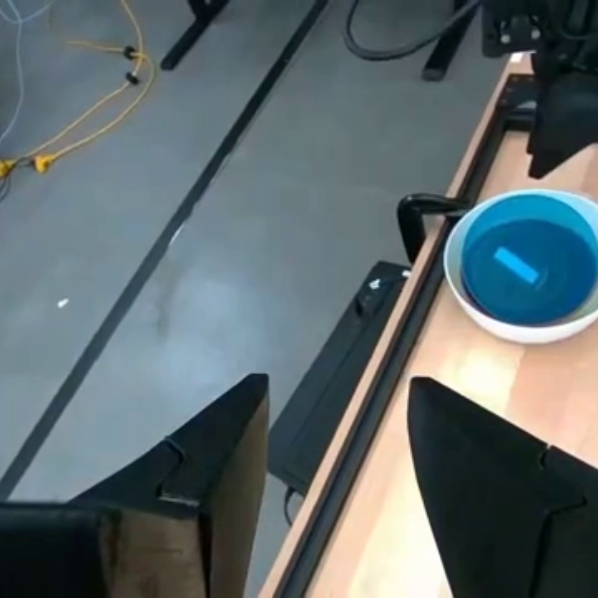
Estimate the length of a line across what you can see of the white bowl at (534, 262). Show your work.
Actual size ~ 15.6 cm
Edges: (476, 321), (594, 203)
Apparent size = sqrt((594 - 476)**2 + (321 - 203)**2) = 167 px
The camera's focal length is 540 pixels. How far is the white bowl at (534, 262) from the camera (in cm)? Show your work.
Distance = focal length * actual size / apparent size = 540 * 15.6 / 167 = 50.4 cm
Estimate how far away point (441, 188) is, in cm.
178.2
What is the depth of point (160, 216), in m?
2.142
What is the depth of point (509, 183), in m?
0.623
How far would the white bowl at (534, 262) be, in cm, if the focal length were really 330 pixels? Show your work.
Distance = focal length * actual size / apparent size = 330 * 15.6 / 167 = 30.8 cm
